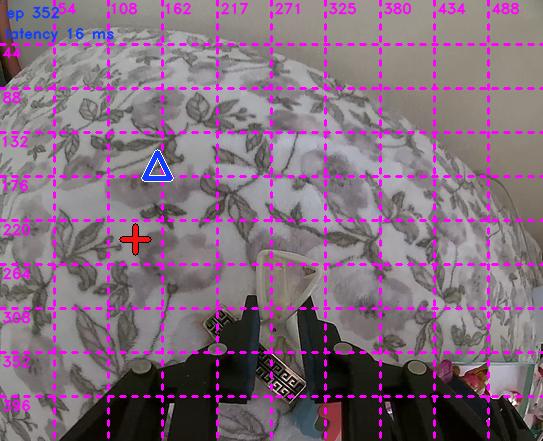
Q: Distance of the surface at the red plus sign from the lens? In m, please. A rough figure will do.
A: 0.17m.
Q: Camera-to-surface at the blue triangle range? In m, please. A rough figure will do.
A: 0.20m.
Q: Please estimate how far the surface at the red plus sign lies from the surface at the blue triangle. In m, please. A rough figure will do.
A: 0.07m.
